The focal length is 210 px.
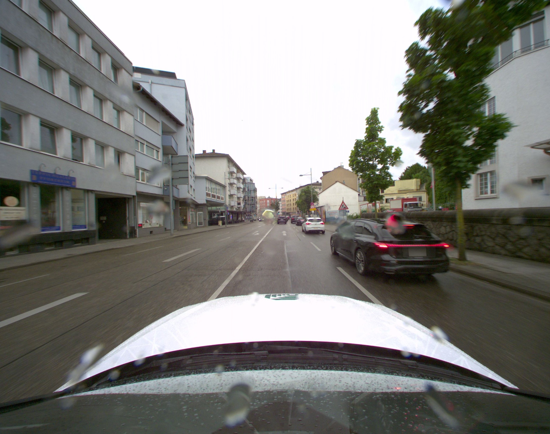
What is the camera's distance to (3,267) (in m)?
7.82

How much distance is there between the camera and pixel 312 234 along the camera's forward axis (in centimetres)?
1710

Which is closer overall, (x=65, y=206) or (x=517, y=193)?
(x=65, y=206)

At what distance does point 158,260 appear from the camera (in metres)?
7.69

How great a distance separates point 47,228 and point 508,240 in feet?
67.5

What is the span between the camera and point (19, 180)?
9838mm

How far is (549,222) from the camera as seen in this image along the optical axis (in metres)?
5.46

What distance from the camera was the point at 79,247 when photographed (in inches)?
508

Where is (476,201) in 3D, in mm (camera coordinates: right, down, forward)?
(16652, -1197, 17351)

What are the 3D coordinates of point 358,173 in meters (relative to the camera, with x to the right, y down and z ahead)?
(4.70, -2.43, 12.10)

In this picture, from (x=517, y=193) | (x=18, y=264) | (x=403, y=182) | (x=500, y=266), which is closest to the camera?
(x=500, y=266)

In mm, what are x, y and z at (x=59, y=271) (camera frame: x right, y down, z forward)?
(-7218, 1814, 6782)

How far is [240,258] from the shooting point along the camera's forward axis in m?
7.67

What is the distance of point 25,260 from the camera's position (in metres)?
8.91

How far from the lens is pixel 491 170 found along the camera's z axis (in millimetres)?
16035

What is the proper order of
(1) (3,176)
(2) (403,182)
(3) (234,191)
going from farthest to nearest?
(2) (403,182)
(3) (234,191)
(1) (3,176)

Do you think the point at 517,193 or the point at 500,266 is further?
the point at 517,193

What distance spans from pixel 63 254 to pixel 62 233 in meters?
2.35

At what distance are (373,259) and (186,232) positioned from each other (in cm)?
2416

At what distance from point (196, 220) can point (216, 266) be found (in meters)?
31.8

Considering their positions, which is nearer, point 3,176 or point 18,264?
point 18,264

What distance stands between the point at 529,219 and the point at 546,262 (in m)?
1.21

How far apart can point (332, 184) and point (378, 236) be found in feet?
174
